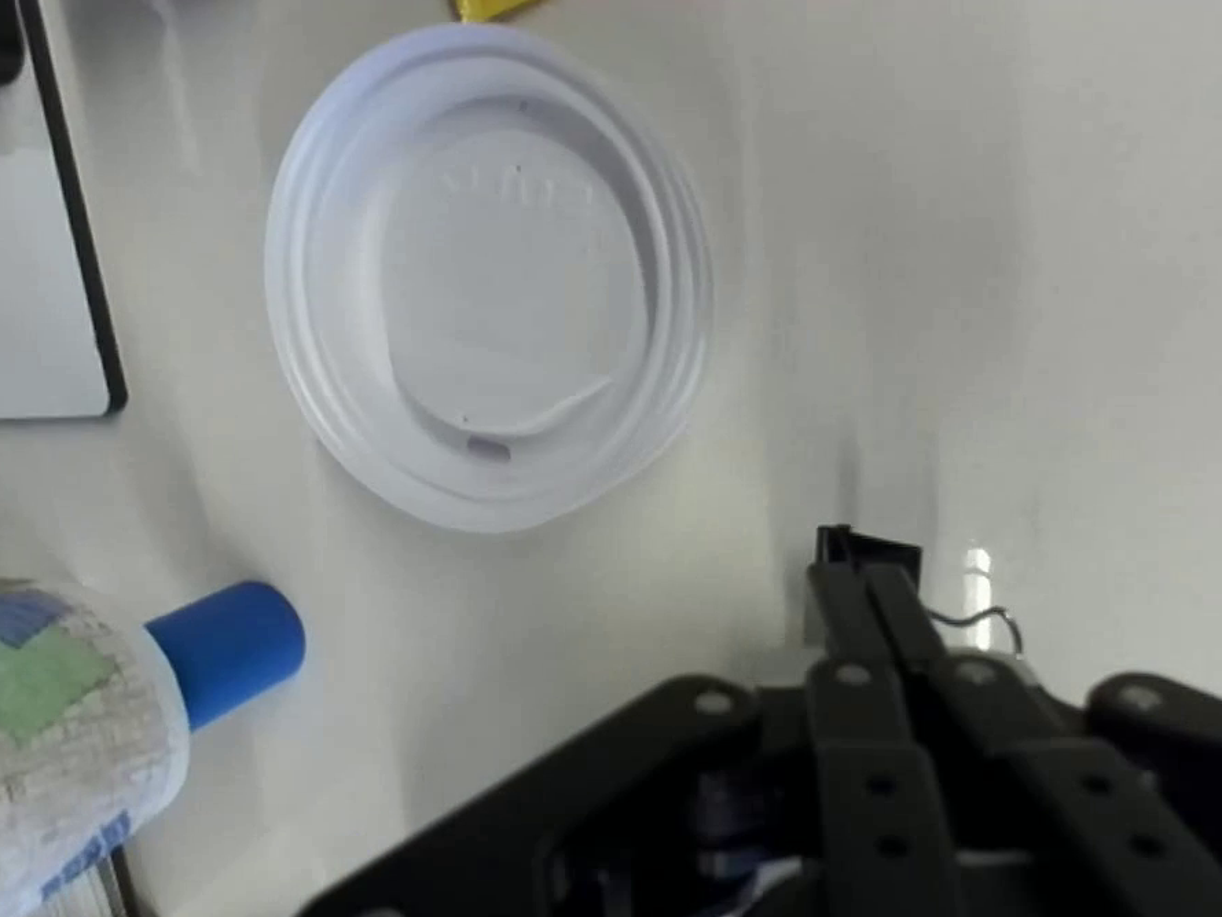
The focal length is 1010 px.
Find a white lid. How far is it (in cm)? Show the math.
Pixel: (488, 263)
Opposite edges: (309, 112), (653, 457)
Size in pixels = sqrt((653 - 309)^2 + (457 - 112)^2) = 487 px
True size ≈ 9.7 cm
Depth = focal length * true size / size in pixels = 1010 * 9.7 / 487 = 20.1 cm
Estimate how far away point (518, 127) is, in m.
0.206
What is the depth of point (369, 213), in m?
0.211
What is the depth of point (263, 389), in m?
0.254
